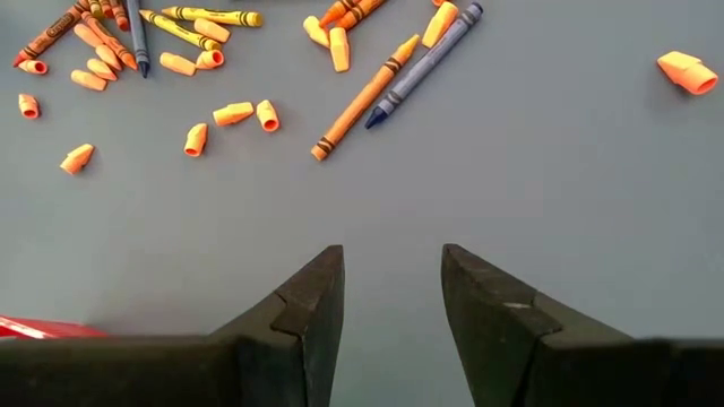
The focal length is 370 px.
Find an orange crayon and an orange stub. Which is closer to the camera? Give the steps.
Orange crayon: at (398, 60), depth ~ 21.3 cm
Orange stub: at (687, 72), depth ~ 16.6 cm
Comparison: 16.6 < 21.3
Answer: orange stub
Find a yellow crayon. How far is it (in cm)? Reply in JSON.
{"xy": [166, 24], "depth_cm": 27.7}
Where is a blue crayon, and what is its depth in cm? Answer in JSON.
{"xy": [468, 17], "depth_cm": 20.6}
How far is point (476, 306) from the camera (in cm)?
8.2
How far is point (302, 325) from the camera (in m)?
0.061
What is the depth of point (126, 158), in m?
0.268
